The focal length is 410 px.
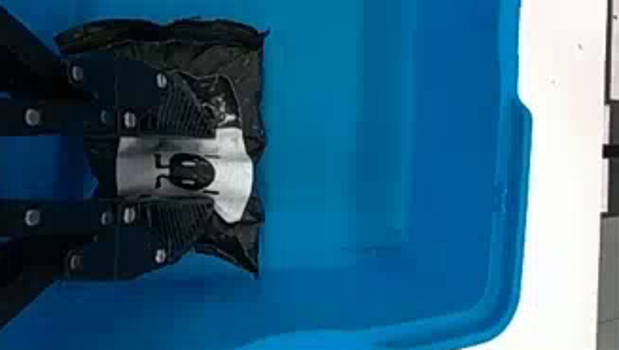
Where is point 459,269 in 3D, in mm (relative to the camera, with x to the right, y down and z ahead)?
(81, 51, 218)

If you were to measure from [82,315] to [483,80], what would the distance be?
20.8cm

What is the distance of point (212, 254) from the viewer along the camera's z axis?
0.191m

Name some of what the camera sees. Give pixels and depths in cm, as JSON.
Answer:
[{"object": "white label", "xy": [233, 175], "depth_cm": 18.6}]

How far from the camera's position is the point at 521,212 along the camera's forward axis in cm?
19.9

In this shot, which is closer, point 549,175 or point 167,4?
point 167,4

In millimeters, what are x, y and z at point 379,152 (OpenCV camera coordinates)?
(43, -14, 247)

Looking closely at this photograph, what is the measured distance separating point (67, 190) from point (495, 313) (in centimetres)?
21.2

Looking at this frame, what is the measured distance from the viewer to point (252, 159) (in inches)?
7.62

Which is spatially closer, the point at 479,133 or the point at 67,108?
the point at 67,108

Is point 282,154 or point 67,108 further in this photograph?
point 282,154

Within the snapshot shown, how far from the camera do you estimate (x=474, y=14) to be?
0.203 m

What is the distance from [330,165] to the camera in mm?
238

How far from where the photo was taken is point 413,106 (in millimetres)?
246

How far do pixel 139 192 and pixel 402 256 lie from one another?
155 millimetres

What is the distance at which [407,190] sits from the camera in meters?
0.251

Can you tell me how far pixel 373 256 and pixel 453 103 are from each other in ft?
0.333

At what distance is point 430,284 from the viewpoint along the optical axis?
0.222m
